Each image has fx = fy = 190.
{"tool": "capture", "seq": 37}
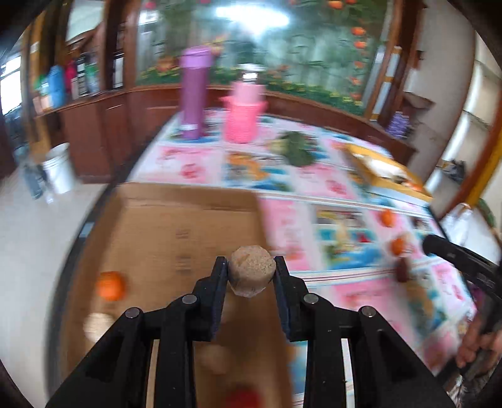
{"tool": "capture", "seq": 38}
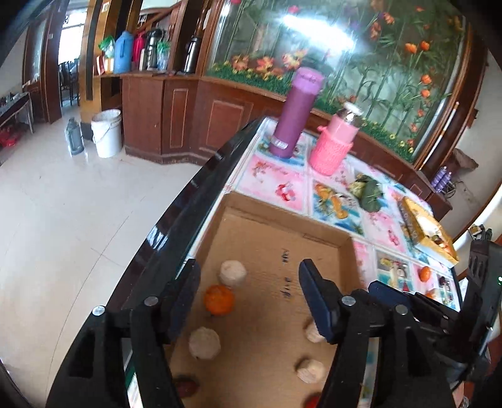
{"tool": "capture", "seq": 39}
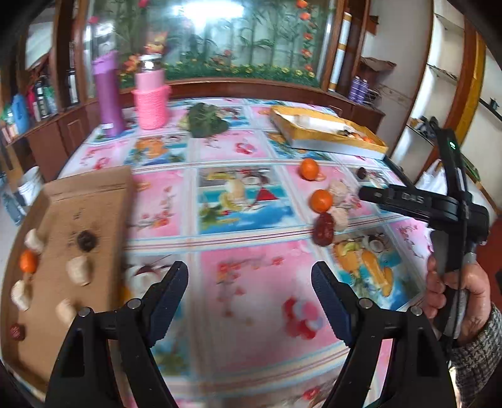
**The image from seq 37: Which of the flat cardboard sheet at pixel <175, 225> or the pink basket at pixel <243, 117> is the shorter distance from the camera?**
the flat cardboard sheet

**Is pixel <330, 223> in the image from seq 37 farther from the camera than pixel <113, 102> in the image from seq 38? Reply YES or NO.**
NO

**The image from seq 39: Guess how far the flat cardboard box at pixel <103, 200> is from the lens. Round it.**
22 centimeters

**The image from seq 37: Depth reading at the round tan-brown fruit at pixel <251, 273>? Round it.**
10 centimeters

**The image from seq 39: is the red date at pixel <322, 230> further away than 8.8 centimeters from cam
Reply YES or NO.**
YES

